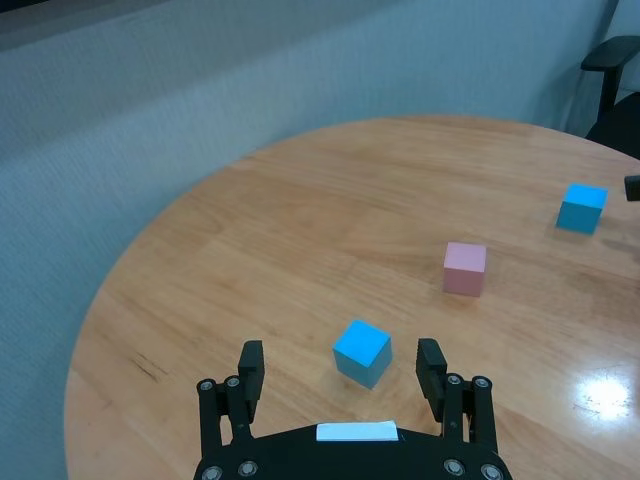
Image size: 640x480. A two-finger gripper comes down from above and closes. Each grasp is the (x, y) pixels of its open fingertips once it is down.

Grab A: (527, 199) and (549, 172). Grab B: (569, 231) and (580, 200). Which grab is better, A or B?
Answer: B

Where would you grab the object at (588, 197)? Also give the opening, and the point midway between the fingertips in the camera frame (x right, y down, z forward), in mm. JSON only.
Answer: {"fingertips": [[548, 209], [612, 223]], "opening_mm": 51, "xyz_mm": [241, -25, 355]}

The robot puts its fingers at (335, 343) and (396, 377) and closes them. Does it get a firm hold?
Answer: Yes

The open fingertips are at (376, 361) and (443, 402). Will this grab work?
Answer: No

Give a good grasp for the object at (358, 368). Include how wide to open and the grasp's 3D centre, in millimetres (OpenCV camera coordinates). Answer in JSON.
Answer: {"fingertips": [[332, 396], [395, 328]], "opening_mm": 72, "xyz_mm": [37, 85, 286]}

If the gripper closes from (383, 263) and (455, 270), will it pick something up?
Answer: No

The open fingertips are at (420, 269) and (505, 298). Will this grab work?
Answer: Yes

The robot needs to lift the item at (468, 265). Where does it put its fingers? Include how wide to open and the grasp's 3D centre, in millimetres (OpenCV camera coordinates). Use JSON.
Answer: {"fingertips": [[431, 272], [497, 280]], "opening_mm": 52, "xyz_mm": [124, 27, 328]}

